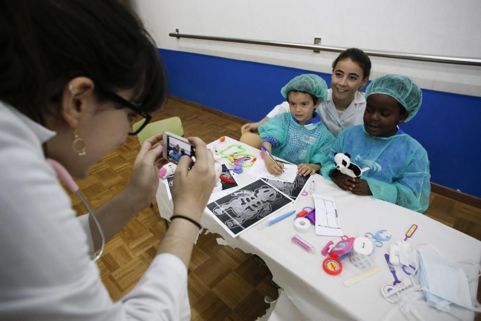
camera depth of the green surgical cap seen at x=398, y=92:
113.5 cm.
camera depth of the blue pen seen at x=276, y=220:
97.8 cm.
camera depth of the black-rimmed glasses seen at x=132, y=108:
58.8 cm.
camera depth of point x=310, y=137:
152.2 cm.
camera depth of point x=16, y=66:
41.5 cm.
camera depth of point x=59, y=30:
45.2 cm.
